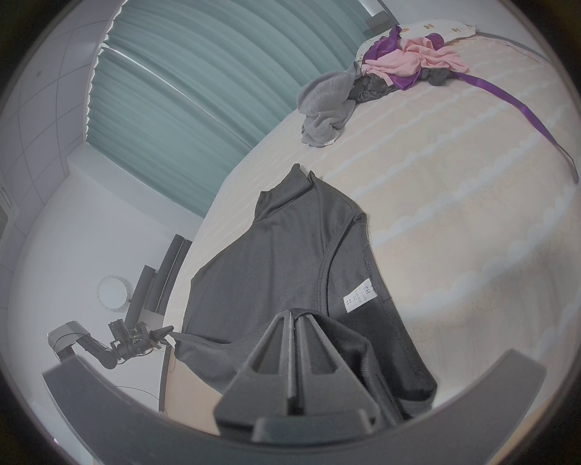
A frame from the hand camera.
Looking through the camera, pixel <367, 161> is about 0.21m away.
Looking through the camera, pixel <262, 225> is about 0.33m away.
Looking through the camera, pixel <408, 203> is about 0.14m away.
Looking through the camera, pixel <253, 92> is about 1.13m away.
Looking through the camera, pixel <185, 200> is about 2.25m away.
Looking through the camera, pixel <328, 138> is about 0.31m away.
